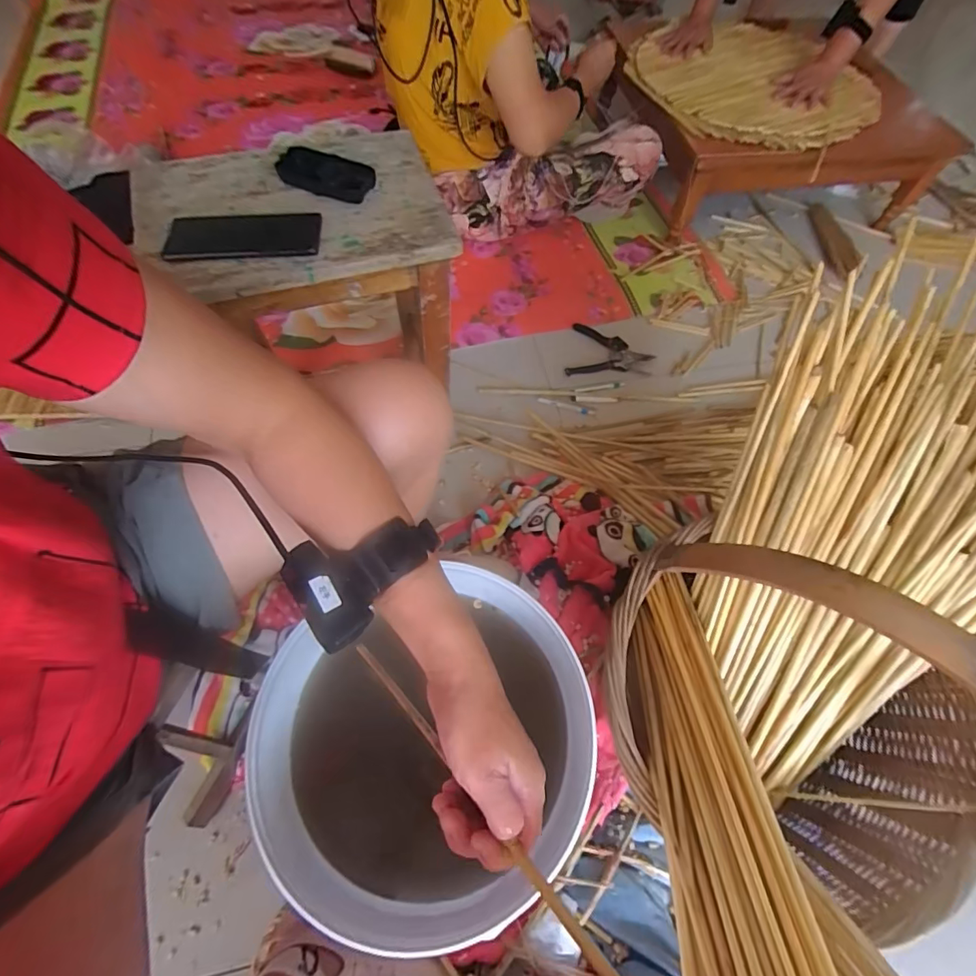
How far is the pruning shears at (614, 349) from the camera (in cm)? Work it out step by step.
Edges: (564, 372), (654, 356)
Real size parallel to the image plane ≈ 20.1 cm
Size in the image = √((654 - 564)² + (372 - 356)²) = 91 px
Focal length ≈ 470 px
Distance from the camera = focal length × real size / size in the image = 470 × 20.1 / 91 = 103.8 cm
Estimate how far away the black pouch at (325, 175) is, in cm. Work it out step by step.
Edges: (275, 162), (374, 187)
Real size parallel to the image plane ≈ 12.0 cm
Size in the image = √((374 - 275)² + (187 - 162)²) = 102 px
Distance from the camera = focal length × real size / size in the image = 470 × 12.0 / 102 = 55.3 cm
